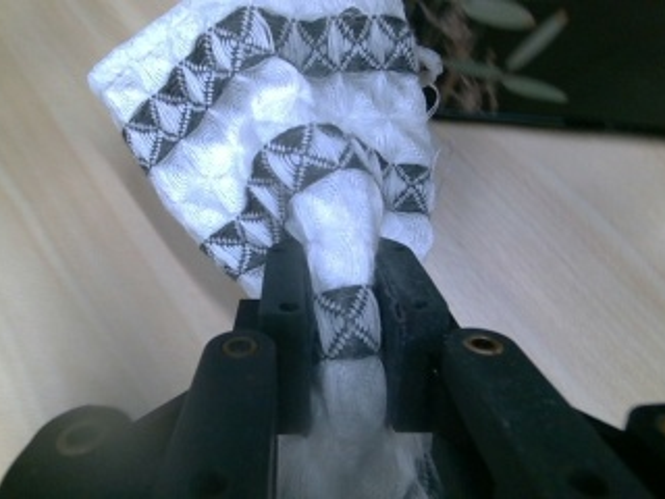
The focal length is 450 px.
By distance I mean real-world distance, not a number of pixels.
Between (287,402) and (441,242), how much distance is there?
85mm

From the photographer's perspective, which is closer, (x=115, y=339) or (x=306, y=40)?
(x=306, y=40)

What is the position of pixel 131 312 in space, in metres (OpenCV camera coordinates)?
(-0.062, 0.020, 0.135)

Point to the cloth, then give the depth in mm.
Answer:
(273, 134), 86 mm

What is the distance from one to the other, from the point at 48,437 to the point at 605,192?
15.9cm

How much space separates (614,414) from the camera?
0.131m

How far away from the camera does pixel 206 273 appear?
13.8 cm

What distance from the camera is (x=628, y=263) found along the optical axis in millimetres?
143

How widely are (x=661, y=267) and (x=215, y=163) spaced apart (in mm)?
135

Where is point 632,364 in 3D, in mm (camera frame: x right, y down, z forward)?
(85, 33, 135)

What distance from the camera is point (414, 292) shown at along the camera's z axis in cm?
7.5

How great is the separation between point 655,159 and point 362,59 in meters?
0.111

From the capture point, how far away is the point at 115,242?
14.0 cm

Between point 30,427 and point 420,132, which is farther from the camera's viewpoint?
point 30,427

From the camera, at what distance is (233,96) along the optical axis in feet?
0.297

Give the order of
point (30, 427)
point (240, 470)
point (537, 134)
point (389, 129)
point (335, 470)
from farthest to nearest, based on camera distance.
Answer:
point (537, 134) > point (30, 427) > point (389, 129) > point (335, 470) > point (240, 470)

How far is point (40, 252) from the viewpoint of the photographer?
0.455ft

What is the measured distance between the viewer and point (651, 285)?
141mm
